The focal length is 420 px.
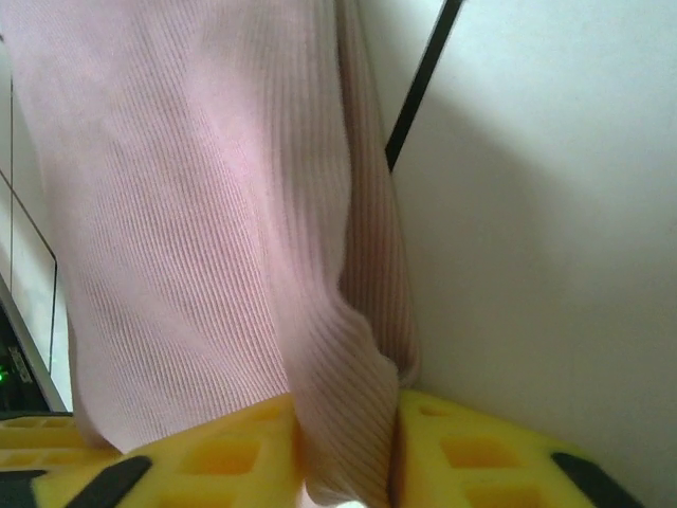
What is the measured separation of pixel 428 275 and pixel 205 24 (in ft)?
0.29

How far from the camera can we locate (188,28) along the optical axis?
120mm

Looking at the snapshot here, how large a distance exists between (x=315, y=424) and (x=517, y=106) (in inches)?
2.79

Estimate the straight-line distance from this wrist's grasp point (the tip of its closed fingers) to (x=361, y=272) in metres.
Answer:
0.03

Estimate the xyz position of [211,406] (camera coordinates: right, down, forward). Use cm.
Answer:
(-4.1, 4.8, 13.3)

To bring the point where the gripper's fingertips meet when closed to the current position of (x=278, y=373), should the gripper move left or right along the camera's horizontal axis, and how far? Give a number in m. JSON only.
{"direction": "left", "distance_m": 0.018}

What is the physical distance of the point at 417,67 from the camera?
0.09m

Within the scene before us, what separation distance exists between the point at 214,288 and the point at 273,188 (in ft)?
0.17

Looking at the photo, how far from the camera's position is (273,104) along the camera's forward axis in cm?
8.6

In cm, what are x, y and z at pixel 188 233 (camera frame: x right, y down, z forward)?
(-4.6, -0.8, 12.9)

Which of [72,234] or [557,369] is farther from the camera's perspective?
[72,234]

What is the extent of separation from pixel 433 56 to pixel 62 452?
0.554 ft

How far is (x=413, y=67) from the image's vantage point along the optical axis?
0.09 meters

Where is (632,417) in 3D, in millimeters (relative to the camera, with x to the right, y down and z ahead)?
(48, 26, 68)

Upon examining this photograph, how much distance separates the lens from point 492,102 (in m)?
0.08

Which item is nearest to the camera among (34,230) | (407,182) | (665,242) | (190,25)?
(665,242)

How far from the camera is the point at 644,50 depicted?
62 millimetres

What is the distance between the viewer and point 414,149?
0.290ft

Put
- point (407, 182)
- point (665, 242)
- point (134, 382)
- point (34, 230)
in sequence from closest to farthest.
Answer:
point (665, 242), point (407, 182), point (134, 382), point (34, 230)

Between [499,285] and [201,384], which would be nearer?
[499,285]

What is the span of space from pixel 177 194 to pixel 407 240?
7.9 centimetres

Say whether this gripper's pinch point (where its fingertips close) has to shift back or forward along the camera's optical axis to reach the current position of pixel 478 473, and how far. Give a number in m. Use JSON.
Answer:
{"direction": "back", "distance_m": 0.032}

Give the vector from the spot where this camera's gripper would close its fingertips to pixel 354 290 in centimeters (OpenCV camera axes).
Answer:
(0.2, -2.7, 0.1)

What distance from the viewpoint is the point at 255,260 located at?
117mm

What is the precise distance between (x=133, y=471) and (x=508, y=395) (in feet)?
0.22

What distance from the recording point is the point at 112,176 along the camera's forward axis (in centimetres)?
15.2

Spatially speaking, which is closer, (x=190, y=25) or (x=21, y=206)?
(x=190, y=25)
